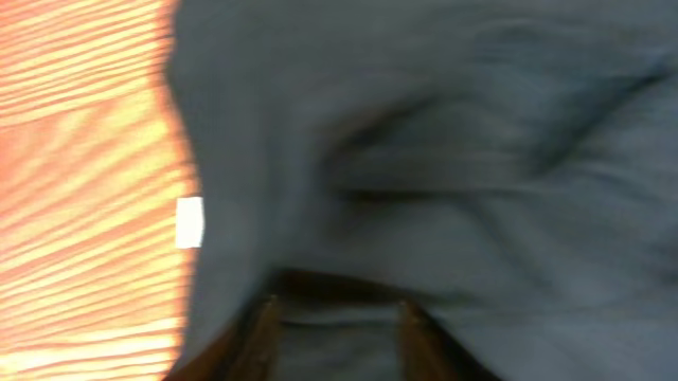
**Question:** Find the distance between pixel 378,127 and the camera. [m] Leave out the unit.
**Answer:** 0.160

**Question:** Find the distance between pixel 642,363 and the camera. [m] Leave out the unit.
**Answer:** 0.145

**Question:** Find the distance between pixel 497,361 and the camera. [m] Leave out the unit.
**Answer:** 0.155

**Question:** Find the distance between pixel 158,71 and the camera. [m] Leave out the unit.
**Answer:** 0.178

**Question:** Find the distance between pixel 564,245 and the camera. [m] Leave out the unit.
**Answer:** 0.149

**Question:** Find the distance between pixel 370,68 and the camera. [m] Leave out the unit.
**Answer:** 0.160

